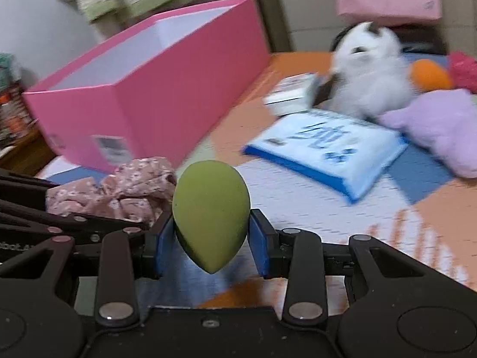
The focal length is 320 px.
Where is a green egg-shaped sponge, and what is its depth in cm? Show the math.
Location: (211, 203)
Opposite edges: (203, 269), (217, 161)
Span in pixels = √((217 - 203)² + (269 - 161)²) = 109 px
Real span ≈ 4.9 cm
Distance from the camera = focal length · real span / span in pixels = 320 · 4.9 / 109 = 14.4 cm
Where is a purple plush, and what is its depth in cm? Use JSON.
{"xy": [443, 122], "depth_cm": 20.1}
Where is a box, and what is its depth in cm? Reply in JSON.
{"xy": [147, 93], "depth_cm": 27.9}
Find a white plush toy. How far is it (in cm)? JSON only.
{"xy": [369, 69], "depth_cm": 27.8}
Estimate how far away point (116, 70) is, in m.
0.48
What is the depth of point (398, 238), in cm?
17.3
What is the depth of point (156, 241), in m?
0.11
